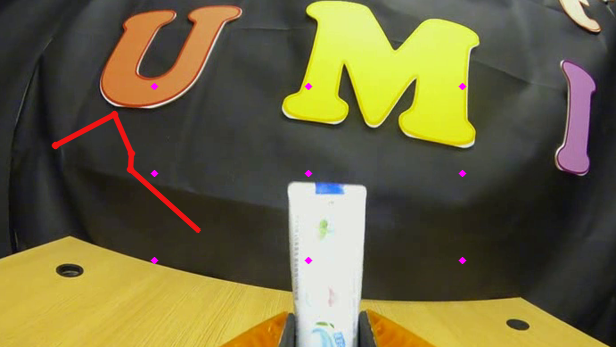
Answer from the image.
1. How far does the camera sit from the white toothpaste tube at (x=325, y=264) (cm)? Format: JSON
{"estimate_cm": 11.2}
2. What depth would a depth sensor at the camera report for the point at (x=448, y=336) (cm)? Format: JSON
{"estimate_cm": 31.9}
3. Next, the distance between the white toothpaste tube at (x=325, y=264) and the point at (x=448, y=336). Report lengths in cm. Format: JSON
{"estimate_cm": 36.7}
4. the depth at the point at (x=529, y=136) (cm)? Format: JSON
{"estimate_cm": 42.0}
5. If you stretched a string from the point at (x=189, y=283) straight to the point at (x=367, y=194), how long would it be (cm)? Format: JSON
{"estimate_cm": 33.9}
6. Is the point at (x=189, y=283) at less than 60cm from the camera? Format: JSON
{"estimate": true}
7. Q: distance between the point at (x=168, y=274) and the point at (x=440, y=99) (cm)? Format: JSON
{"estimate_cm": 58.0}
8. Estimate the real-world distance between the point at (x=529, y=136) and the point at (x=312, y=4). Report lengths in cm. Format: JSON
{"estimate_cm": 50.2}
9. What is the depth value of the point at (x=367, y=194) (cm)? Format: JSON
{"estimate_cm": 43.4}
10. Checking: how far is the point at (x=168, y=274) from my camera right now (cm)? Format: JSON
{"estimate_cm": 42.5}
